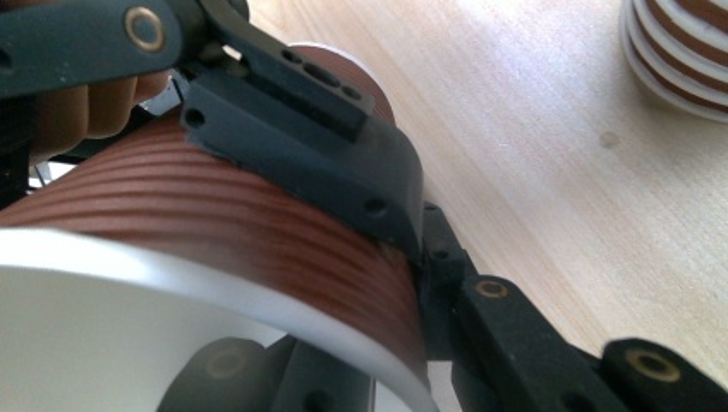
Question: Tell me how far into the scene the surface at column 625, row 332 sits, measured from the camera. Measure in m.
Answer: 0.130 metres

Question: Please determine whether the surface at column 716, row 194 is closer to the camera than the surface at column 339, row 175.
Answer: nope

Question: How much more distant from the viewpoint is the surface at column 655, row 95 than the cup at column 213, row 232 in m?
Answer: 0.078 metres

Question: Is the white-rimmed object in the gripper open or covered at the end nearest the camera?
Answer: It is open at the end nearest the camera.

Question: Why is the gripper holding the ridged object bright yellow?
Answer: It isn't yellow; it's black.

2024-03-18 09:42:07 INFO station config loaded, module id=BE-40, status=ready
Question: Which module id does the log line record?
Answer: BE-40

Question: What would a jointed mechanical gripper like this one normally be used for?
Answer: It is normally used for grasping and moving objects.

